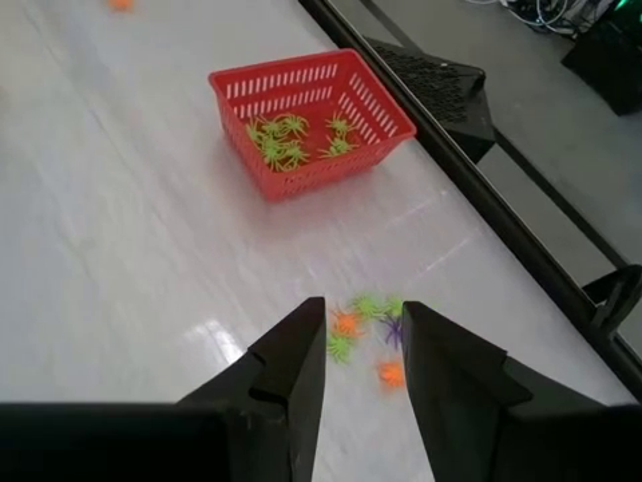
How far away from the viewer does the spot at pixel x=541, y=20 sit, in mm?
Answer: About 2439mm
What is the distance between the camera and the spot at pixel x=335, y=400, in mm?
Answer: About 305mm
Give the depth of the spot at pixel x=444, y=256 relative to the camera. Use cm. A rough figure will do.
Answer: About 40cm
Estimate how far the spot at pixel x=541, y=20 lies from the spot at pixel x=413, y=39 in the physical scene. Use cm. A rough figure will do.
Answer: About 95cm
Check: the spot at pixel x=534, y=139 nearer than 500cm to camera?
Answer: Yep
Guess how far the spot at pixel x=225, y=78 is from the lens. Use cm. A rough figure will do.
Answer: About 36cm
